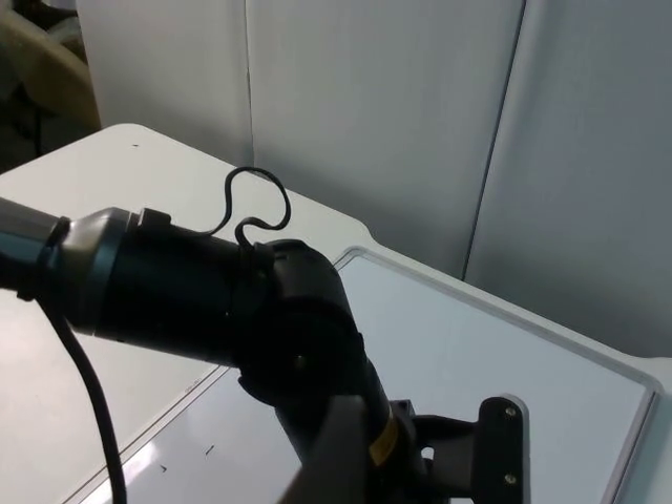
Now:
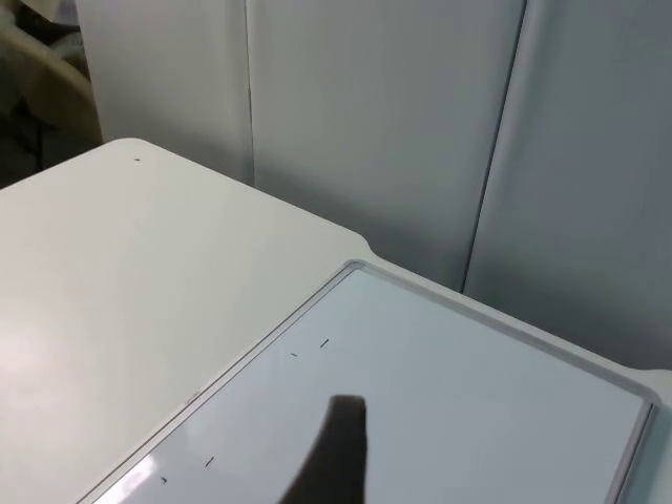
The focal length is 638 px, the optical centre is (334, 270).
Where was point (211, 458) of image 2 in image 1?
[211, 446]
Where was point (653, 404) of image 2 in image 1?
[655, 392]
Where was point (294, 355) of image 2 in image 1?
hidden
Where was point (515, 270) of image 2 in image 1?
[516, 257]
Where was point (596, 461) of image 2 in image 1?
[598, 449]
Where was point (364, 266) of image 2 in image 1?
[365, 253]
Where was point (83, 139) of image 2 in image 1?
[82, 125]
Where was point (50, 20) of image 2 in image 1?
[48, 4]
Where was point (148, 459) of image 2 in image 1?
[149, 447]
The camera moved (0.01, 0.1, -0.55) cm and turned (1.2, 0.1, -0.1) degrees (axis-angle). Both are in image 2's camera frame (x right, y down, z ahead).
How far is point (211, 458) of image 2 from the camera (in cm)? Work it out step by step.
Match in image 1: (211, 446)
Lens distortion: small
Without the rotation = (211, 446) rotated by (-1.2, -0.1, 0.1) degrees = (209, 460)
Disparity in x = 209 - 211 = -2 px, too small to triangulate
Depth ≈ 59.4 cm
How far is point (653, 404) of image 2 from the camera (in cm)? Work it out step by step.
Match in image 1: (655, 392)
Lens distortion: small
Without the rotation = (655, 392) rotated by (-1.2, -0.1, 0.1) degrees = (655, 406)
Disparity in x = 655 - 653 = 2 px, too small to triangulate
Depth ≈ 66.9 cm
